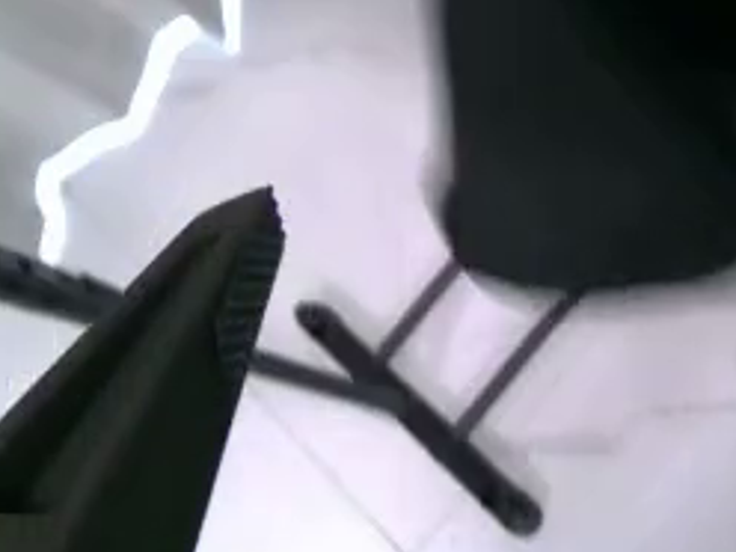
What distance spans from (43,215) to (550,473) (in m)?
0.849

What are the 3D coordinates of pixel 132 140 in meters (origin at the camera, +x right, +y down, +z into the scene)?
(-0.328, -0.197, 1.481)

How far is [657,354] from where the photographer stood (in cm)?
104.5

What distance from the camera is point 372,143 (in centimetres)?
130.7

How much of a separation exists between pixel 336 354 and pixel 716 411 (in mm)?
464

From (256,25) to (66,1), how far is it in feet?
0.833

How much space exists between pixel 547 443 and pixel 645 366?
141mm

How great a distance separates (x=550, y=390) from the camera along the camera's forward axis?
1.093 m

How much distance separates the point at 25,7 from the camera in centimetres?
128.8

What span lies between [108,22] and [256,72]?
0.660 feet

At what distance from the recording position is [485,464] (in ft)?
3.560

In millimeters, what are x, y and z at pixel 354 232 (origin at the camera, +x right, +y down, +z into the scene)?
(-10, -57, 1284)

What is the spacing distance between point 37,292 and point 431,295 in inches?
23.32

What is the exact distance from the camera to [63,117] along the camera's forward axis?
1430 mm

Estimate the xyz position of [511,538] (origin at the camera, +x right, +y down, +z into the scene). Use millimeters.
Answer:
(162, 291, 1063)

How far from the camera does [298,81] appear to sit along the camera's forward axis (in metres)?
1.386

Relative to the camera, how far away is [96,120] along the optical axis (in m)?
1.463

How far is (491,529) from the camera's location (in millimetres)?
1078
